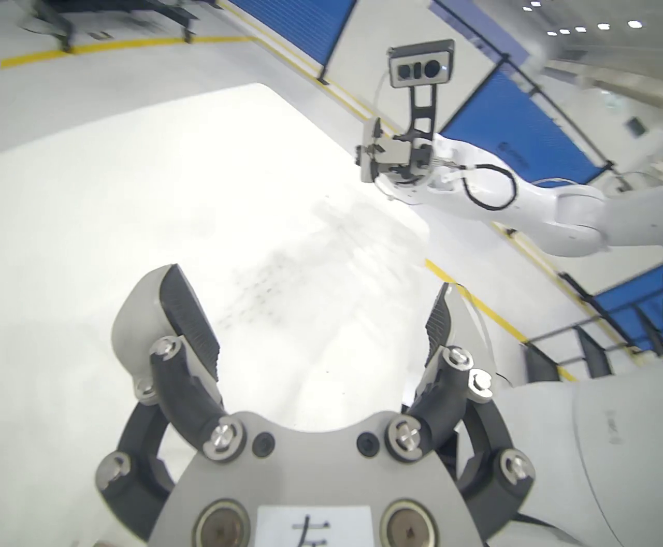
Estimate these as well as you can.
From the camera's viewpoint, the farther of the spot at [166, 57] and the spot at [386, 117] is the spot at [386, 117].
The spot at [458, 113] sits 2.70m from the camera.
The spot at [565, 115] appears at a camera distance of 2.30m.
